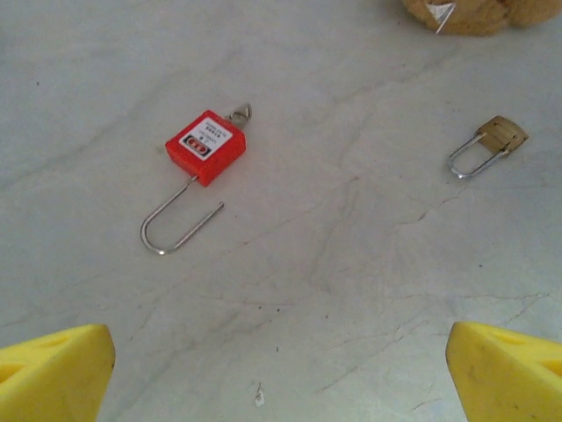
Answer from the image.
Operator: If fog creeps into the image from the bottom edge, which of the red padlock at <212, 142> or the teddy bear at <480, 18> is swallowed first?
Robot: The red padlock
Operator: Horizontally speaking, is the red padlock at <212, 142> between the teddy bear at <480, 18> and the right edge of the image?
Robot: No
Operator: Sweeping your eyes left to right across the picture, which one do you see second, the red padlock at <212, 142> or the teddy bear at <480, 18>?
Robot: The teddy bear
